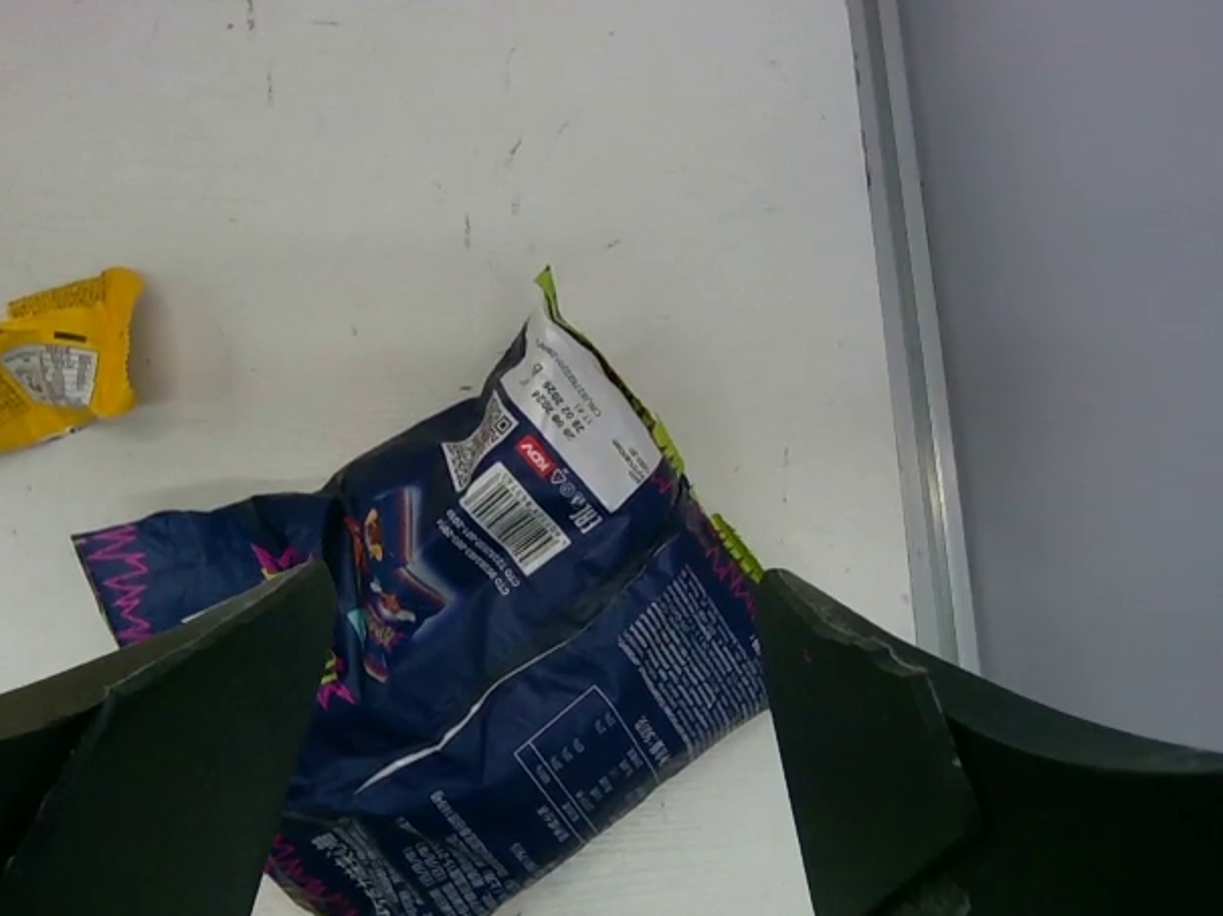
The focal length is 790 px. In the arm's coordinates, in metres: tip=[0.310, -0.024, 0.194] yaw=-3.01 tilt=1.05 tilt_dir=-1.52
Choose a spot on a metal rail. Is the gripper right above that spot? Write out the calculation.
Metal rail: at (908, 324)
Going straight down, the gripper lands at: (512, 601)
Offset right in the image: about 0.188 m
Offset up in the image: about 0.132 m
Image right, in the arm's axes = (cos(yaw), sin(yaw)) = (cos(-3.01), sin(-3.01)) = (-0.991, -0.131)
Image up, in the arm's axes = (-sin(yaw), cos(yaw)) = (0.131, -0.991)
Move = offset right * image right + offset up * image up = 0.188 * (-0.991, -0.131) + 0.132 * (0.131, -0.991) = (-0.169, -0.155) m
Target = tip + move = (0.310, -0.024) + (-0.169, -0.155) = (0.141, -0.179) m
Distance to move = sqrt((-0.169)^2 + (-0.155)^2) = 0.229 m
Lined up (within 0.02 m)? 0.229 >= 0.02, so no
